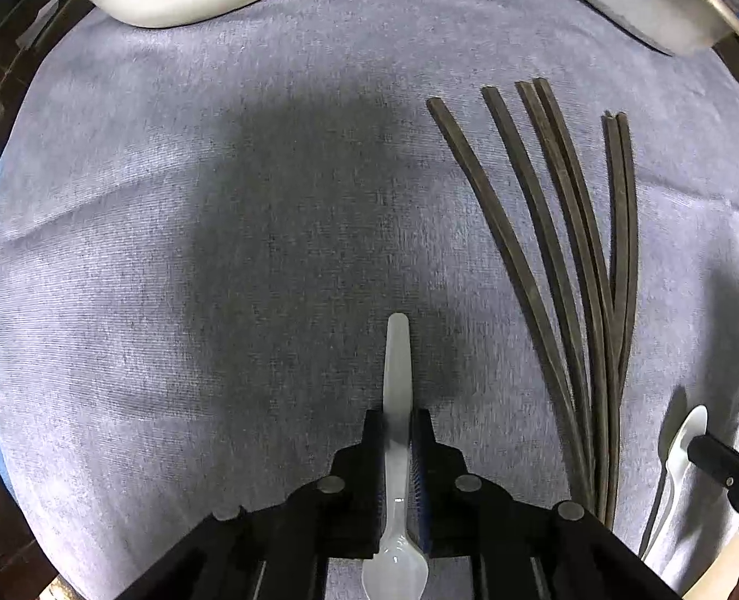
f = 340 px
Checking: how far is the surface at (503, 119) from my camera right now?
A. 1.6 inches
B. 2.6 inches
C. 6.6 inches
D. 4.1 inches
D. 4.1 inches
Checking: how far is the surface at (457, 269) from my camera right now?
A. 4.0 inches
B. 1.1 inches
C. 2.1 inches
A. 4.0 inches
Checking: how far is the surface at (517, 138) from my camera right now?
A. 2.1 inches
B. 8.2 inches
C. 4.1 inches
C. 4.1 inches
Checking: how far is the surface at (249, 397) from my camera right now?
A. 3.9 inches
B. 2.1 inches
A. 3.9 inches
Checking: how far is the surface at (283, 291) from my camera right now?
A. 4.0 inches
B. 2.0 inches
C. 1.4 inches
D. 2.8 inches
A. 4.0 inches
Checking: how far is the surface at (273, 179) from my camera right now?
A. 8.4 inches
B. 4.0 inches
B. 4.0 inches
